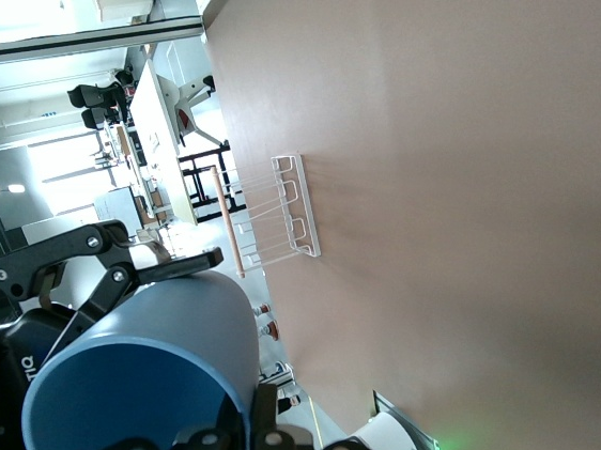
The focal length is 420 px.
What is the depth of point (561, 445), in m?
0.49
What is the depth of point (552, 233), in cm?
41.7
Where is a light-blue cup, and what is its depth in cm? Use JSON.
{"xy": [152, 373], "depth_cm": 19.5}
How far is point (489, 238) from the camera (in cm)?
49.4
